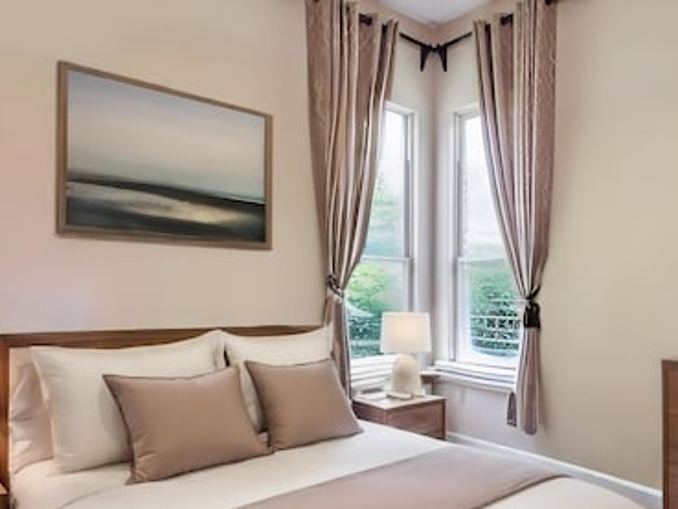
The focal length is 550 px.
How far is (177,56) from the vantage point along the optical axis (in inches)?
124

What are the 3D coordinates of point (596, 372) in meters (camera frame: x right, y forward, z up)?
(1.59, 3.17, -0.72)

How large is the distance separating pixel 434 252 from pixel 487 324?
72 cm

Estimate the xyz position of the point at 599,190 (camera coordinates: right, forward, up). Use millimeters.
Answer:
(1600, 3215, 396)

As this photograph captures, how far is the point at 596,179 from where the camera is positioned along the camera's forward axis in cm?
324

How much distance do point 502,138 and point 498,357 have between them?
61.9 inches

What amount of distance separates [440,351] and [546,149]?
5.73 feet

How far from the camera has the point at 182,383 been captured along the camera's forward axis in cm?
232

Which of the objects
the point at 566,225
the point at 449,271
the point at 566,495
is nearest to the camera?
the point at 566,495

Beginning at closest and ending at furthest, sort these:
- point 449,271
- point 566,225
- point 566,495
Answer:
point 566,495 → point 566,225 → point 449,271

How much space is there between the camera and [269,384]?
99.9 inches

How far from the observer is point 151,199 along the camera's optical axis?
302cm

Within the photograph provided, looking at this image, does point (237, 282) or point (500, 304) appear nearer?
point (237, 282)

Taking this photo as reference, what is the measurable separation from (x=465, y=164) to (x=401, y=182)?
516mm

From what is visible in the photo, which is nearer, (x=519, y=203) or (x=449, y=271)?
(x=519, y=203)

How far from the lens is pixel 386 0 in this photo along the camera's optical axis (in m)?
4.01

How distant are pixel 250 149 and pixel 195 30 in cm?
67

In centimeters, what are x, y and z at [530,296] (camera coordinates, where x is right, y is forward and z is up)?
(128, 353, -28)

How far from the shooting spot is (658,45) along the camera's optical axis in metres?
2.97

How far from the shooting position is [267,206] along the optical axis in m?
3.41

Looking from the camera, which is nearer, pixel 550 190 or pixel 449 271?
pixel 550 190

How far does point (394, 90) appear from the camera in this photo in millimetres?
4144

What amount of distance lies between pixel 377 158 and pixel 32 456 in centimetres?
252
